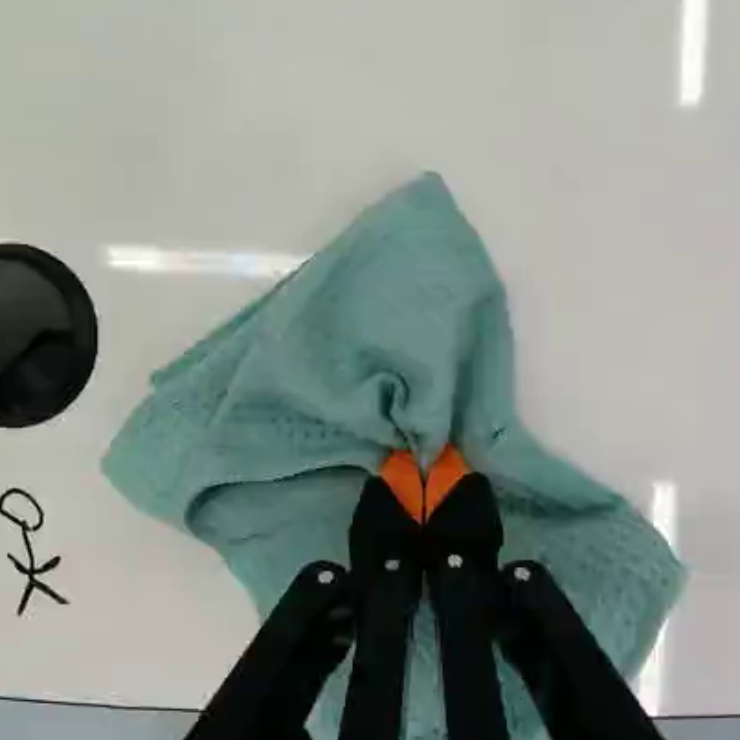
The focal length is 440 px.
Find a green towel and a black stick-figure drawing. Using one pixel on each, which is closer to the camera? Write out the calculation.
Green towel: pixel (239, 469), depth ≈ 18.9 cm
Black stick-figure drawing: pixel (10, 496), depth ≈ 22.0 cm
Depths: 18.9 < 22.0
Closer: green towel
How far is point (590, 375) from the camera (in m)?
0.21
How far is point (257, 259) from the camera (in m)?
0.21
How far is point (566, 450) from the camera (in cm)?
21.3
